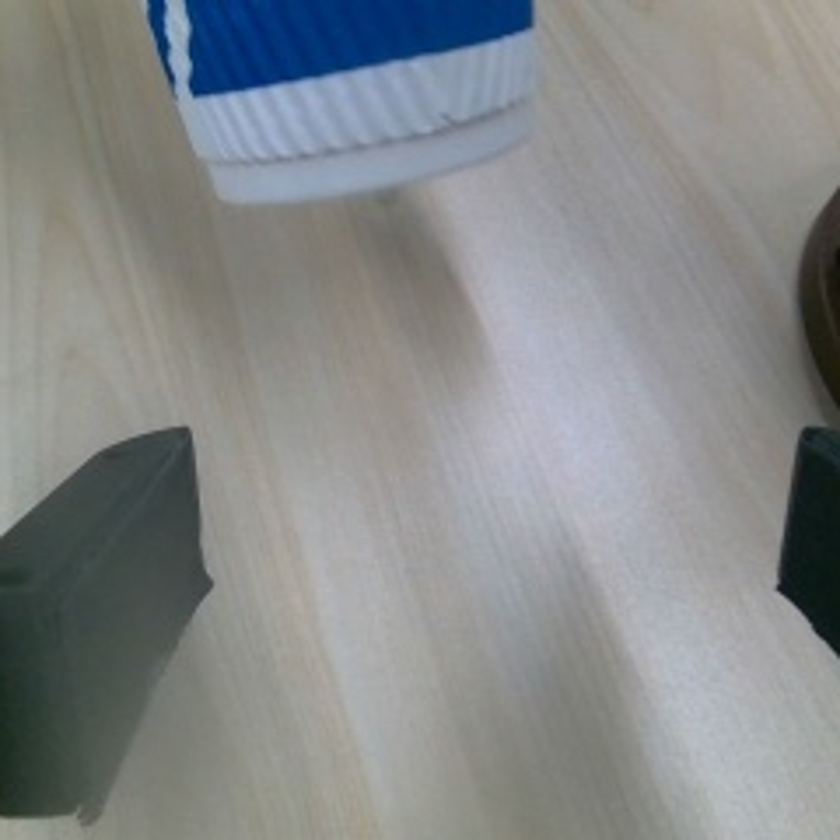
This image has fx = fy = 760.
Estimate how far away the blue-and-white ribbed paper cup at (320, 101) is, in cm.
10.4
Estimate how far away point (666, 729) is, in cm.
14.1
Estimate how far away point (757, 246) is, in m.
0.18
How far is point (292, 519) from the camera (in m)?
0.16
